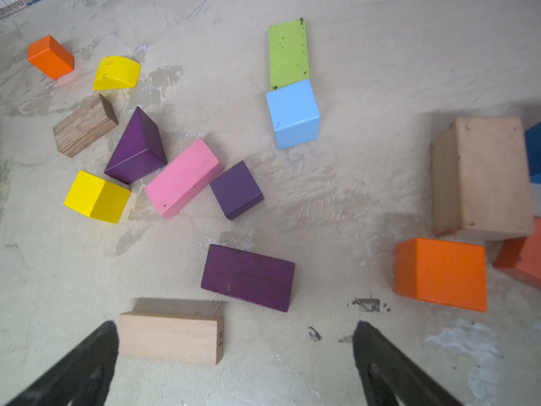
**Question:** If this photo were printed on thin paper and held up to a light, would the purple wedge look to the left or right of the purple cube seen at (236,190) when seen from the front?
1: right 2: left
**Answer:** 2

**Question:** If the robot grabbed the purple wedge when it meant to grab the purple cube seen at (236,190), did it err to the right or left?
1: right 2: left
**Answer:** 2

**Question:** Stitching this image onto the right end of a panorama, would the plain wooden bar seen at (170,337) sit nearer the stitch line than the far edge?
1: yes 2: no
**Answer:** 1

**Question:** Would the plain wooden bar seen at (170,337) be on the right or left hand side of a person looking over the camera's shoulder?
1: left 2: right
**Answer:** 1

